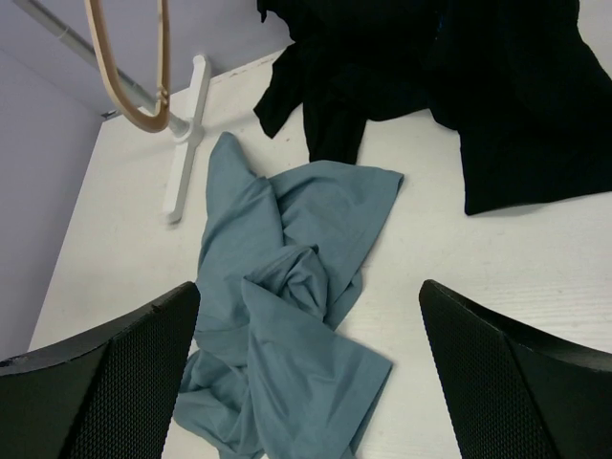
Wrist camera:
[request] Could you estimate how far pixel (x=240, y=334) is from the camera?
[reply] ~44.6 cm
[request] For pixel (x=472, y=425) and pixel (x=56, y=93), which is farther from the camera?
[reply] pixel (x=56, y=93)
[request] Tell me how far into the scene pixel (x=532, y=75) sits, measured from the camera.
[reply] ~31.0 cm
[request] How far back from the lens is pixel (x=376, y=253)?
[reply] ~45.1 cm
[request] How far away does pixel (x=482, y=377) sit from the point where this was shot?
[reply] ~9.5 cm
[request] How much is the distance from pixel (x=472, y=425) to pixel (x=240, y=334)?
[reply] ~37.5 cm
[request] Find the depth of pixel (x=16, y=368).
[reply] ~6.3 cm
